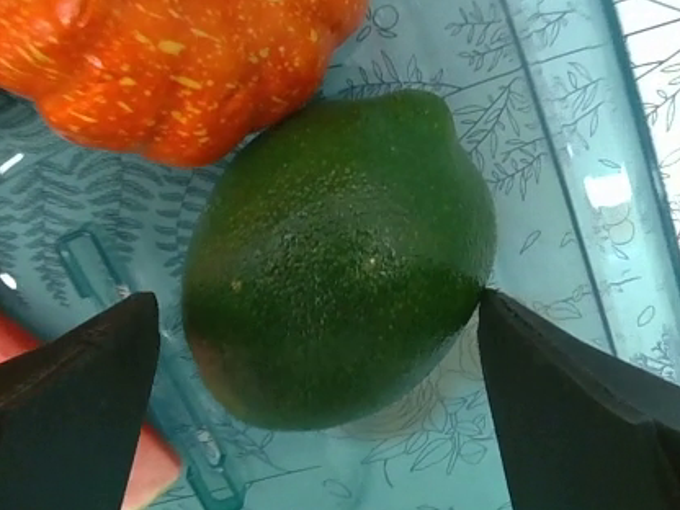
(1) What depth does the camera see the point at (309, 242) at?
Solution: From the viewpoint of this photo, the point at (309, 242) is 4.8 in away.
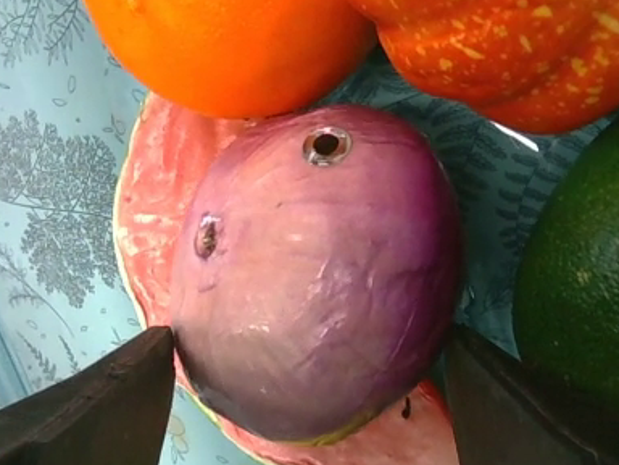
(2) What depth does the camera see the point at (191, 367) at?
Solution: From the viewpoint of this photo, the point at (191, 367) is 5.4 in away.
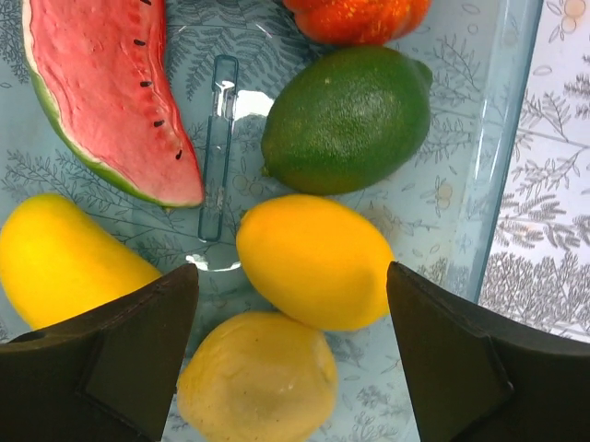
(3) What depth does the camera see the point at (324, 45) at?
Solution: From the viewpoint of this photo, the point at (324, 45) is 8.2 in away.
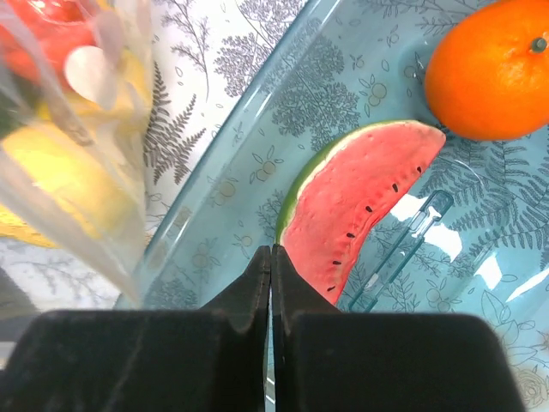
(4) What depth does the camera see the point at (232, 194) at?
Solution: From the viewpoint of this photo, the point at (232, 194) is 10.2 in away.
